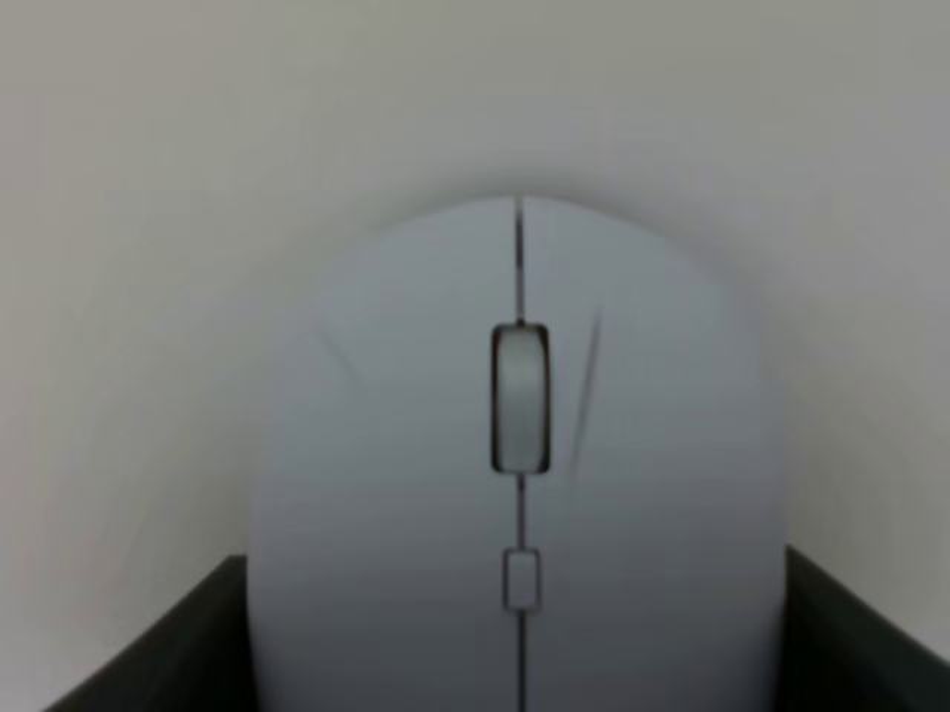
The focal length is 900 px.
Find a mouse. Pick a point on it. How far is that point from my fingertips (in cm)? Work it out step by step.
Where the fingertips would meet: pixel (508, 581), depth ≈ 12.4 cm
Mouse: pixel (515, 490), depth ≈ 10.0 cm
Forward = object depth - fingertip depth = 10.0 - 12.4 = -2.4 cm
Right of the fingertips ≈ 0.0 cm
Down from the fingertips ≈ -1.6 cm
Distance = √(forward² + right² + down²) = √((-2.4)² + 0.0² + (-1.6)²) = 2.9 cm
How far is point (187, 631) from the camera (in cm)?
10.0
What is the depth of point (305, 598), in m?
0.099
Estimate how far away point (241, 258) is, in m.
0.114
